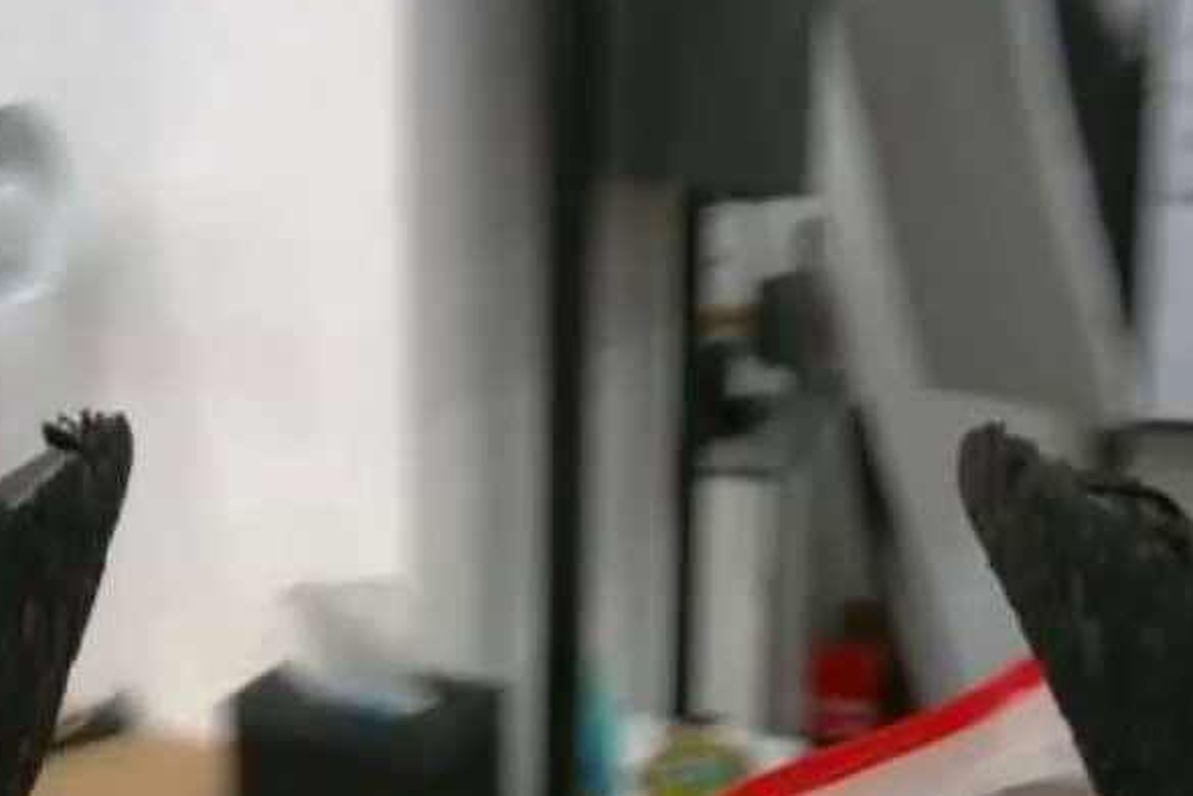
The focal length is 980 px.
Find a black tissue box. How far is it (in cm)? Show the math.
Location: (365, 790)
Endpoints: (235, 776), (498, 793)
Size in the image = sqrt((498 - 235)^2 + (793 - 776)^2) = 264 px
True size ≈ 20.9 cm
Depth = focal length * true size / size in the image = 980 * 20.9 / 264 = 77.6 cm
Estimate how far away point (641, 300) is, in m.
1.269
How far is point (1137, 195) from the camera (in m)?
1.566
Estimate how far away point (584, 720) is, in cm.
95.3
